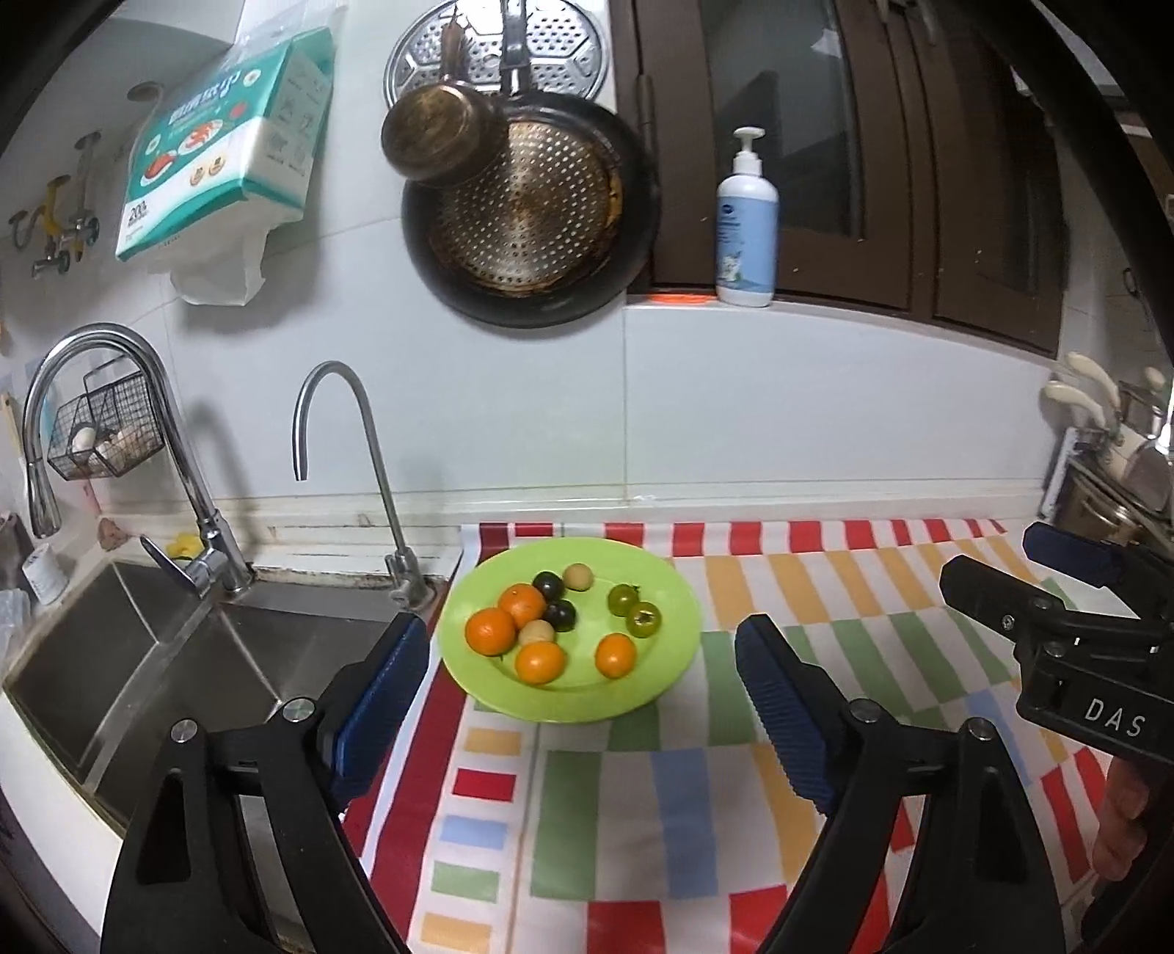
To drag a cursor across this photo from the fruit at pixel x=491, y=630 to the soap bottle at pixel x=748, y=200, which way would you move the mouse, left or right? right
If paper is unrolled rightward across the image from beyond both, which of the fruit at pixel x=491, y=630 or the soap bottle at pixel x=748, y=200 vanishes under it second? the soap bottle
